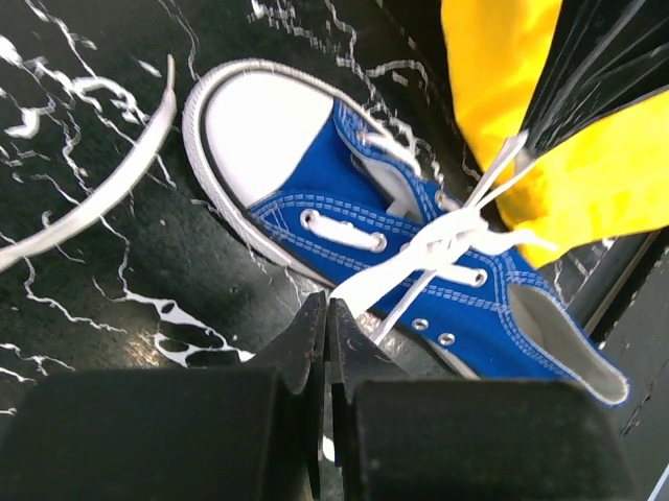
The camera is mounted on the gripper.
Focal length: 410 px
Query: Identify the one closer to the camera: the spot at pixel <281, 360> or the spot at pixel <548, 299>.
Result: Pretty sure it's the spot at pixel <281, 360>.
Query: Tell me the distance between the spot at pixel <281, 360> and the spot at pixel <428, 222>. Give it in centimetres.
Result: approx 12.1 cm
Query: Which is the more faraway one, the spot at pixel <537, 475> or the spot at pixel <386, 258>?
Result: The spot at pixel <386, 258> is further away.
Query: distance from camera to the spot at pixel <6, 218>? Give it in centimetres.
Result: Maybe 18.5 cm.
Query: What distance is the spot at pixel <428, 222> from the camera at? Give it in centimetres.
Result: I'd say 18.7 cm.
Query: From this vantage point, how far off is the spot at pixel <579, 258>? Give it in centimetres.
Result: Around 29.7 cm.
